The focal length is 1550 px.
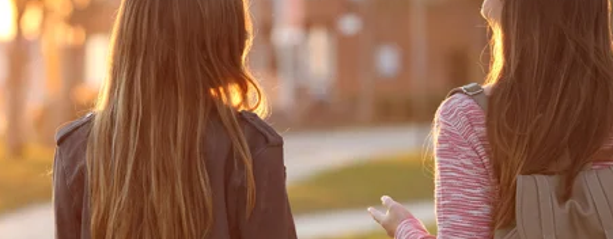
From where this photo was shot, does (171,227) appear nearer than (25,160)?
Yes

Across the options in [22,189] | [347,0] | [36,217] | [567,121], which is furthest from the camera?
[347,0]

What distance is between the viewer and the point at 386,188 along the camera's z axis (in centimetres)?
2238

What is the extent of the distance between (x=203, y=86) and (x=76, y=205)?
1.41ft

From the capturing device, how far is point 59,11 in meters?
38.7

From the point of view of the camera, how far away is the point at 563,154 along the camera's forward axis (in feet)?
11.2

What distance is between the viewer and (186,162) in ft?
11.5

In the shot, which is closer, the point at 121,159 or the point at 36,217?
the point at 121,159

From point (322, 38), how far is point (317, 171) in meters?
31.8

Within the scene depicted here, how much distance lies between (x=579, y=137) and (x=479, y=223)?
0.30m

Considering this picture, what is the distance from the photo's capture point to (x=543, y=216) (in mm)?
3363

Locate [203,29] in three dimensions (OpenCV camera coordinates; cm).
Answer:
(-23, -21, 350)

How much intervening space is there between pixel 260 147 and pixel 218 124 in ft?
0.37

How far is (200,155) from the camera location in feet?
11.4

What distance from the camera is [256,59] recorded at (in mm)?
52578

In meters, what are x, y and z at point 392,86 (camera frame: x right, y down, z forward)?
(3.26, -1.27, 59.18)

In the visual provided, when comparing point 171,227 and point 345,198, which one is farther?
point 345,198

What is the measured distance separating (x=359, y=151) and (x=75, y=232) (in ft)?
96.8

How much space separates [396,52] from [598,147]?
5575 cm

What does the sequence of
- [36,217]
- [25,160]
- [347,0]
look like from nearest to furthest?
[36,217] < [25,160] < [347,0]

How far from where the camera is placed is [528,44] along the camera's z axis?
344 centimetres

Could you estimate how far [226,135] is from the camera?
3.54 m

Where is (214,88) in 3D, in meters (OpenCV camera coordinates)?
(-0.21, -0.07, 3.57)
